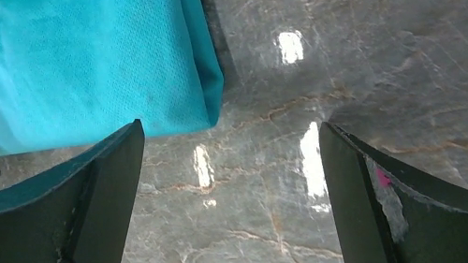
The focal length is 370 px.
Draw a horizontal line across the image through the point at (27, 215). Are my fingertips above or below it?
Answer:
above
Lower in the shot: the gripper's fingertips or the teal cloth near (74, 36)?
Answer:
the gripper's fingertips
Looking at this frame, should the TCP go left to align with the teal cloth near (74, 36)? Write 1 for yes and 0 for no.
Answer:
1
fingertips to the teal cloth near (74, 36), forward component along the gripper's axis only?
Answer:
5.9 centimetres
